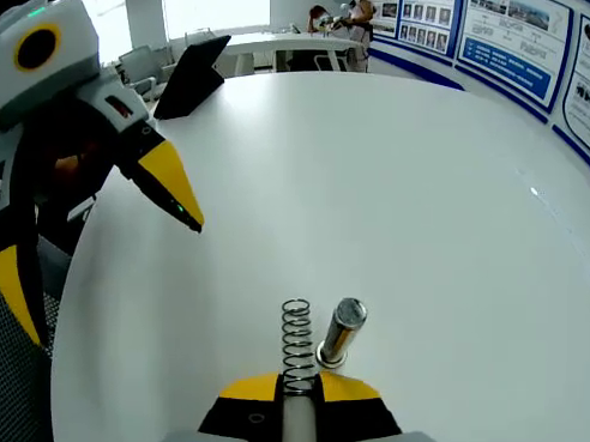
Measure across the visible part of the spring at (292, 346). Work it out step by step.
Physical size ≈ 1.6 cm
Edge pixels: (282, 347), (312, 346)
Size in the image = √((312 − 282)² + (347 − 346)²) = 30 px
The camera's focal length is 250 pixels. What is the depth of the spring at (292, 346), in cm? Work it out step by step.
Depth = focal length × physical size / size in the image = 250 × 1.6 / 30 = 13.3 cm
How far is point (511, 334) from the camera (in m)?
0.130
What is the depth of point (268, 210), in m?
0.196
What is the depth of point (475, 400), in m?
0.107
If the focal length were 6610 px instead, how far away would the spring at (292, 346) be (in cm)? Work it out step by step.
Depth = focal length × physical size / size in the image = 6610 × 1.6 / 30 = 352.5 cm
